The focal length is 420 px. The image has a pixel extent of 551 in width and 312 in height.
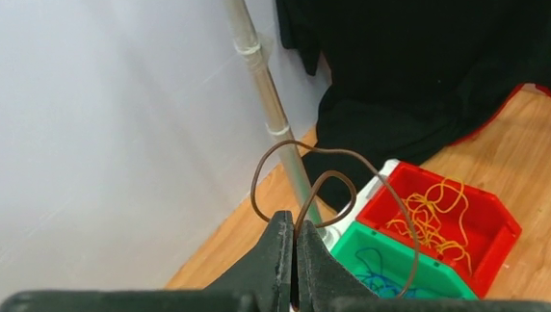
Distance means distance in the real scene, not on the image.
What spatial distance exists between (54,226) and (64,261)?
0.177 feet

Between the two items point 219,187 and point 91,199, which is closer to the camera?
point 91,199

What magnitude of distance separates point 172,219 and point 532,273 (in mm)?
510

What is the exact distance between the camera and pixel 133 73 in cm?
52.7

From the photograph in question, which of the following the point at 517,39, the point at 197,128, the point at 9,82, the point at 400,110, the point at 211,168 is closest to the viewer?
the point at 9,82

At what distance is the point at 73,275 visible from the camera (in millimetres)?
551

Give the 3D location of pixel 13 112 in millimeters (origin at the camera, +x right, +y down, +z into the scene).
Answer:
(-271, -45, 445)

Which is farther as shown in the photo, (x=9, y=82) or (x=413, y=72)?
(x=413, y=72)

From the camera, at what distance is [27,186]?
0.476 meters

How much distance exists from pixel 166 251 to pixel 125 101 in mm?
251

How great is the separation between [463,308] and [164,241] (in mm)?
652

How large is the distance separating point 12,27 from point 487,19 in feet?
1.794

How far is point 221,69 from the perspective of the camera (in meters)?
0.623

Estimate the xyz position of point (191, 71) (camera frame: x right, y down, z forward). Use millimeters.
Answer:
(-116, -116, 587)

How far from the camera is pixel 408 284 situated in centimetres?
51.0

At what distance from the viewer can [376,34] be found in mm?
631

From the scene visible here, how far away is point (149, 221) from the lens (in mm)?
613

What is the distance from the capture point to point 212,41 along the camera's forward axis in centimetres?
59.6

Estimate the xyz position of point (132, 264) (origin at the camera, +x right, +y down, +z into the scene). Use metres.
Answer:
(-0.210, 0.160, 0.615)

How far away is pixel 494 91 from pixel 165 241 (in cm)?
53.8

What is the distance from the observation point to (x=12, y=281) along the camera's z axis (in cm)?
49.5

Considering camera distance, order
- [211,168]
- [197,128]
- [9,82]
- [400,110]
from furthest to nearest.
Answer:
[400,110]
[211,168]
[197,128]
[9,82]

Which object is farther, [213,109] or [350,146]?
[350,146]
